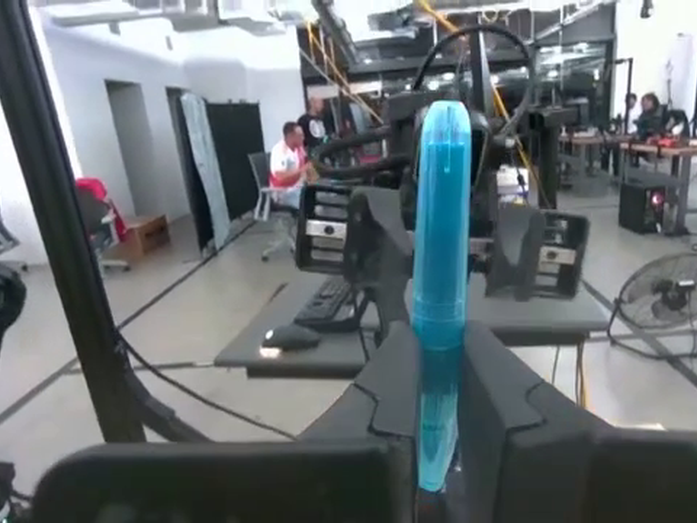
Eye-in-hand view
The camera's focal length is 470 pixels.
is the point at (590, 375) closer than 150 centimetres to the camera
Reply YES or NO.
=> NO.
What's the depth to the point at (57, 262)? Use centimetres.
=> That's 52.3 centimetres.
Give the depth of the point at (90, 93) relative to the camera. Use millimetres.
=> Close to 5799 millimetres.
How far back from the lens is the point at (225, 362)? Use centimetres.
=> Its depth is about 100.6 centimetres.
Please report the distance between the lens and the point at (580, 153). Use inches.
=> About 259.2 inches.
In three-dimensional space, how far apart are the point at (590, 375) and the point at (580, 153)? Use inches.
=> My estimate is 201.2 inches.
